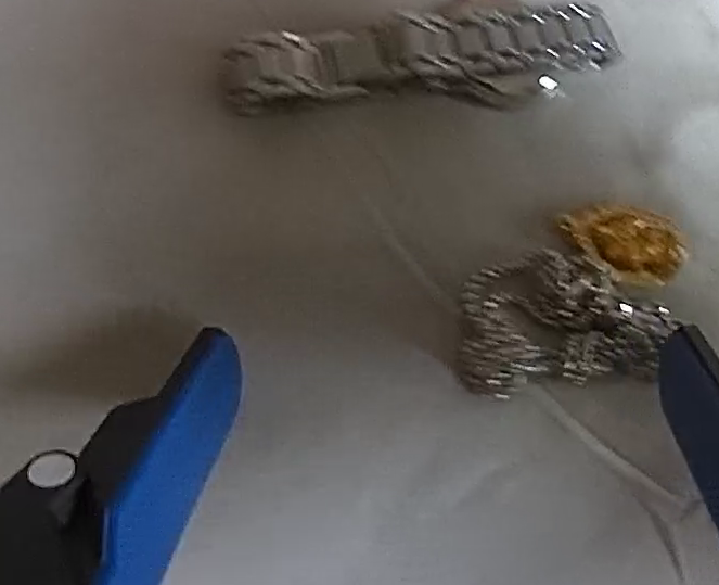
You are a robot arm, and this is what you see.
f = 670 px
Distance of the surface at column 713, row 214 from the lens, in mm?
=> I'd say 150 mm.
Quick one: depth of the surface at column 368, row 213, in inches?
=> I'd say 5 in.
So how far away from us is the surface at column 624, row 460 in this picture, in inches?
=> Looks like 5 in.
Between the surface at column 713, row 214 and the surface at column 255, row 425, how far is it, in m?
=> approx 0.12 m
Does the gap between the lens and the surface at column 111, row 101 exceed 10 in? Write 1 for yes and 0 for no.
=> 0
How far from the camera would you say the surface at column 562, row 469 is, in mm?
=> 131 mm, roughly.
